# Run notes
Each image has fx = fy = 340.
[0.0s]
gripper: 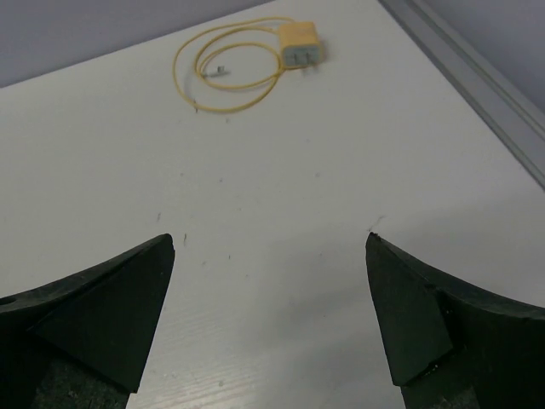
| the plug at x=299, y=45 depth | 13.4 inches |
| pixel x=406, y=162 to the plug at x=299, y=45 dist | 6.5 inches |
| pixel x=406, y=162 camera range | 10.7 inches |
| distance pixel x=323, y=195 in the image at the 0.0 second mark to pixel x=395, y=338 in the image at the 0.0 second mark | 6.6 inches |
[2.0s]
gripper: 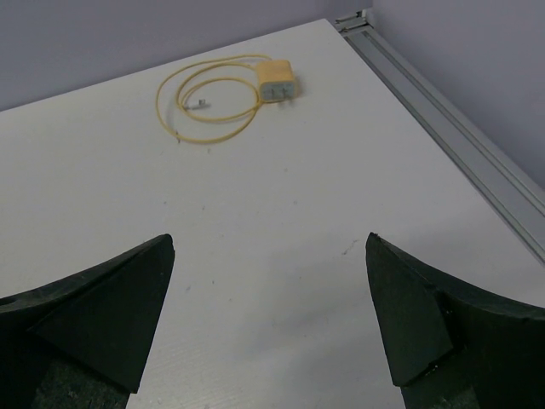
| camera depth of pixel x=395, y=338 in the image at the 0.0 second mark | 4.3 inches |
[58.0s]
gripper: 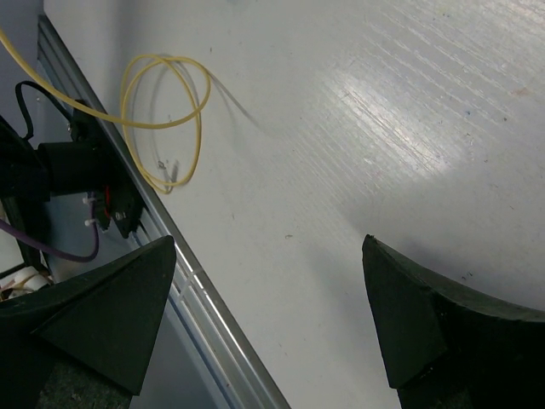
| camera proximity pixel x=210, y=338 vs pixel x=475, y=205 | pixel x=475, y=205 |
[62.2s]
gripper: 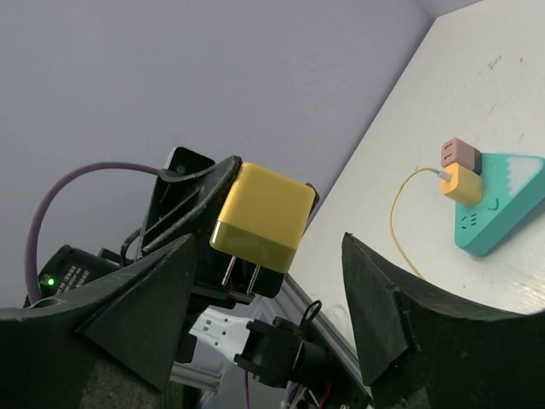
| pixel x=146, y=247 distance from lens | 7.2 inches |
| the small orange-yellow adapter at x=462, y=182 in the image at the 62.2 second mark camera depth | 16.1 inches |
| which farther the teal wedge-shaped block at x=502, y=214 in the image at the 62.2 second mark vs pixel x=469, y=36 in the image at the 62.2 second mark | pixel x=469, y=36 in the image at the 62.2 second mark |
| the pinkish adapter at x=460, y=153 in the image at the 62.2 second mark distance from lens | 16.9 inches |
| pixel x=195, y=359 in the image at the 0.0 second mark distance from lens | 8.6 inches |
